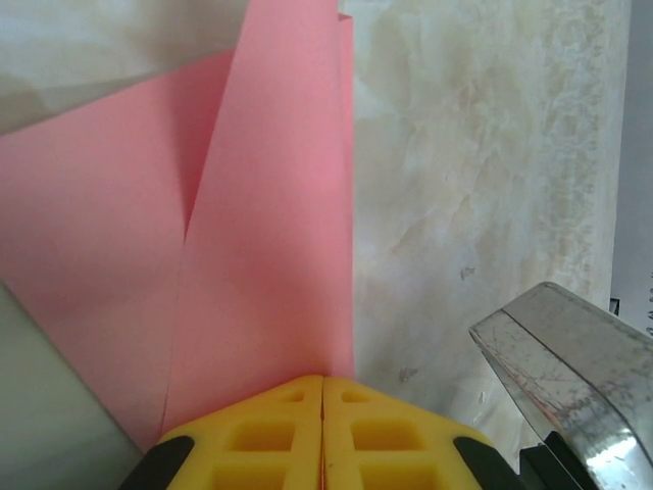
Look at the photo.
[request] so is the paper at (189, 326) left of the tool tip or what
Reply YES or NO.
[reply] YES
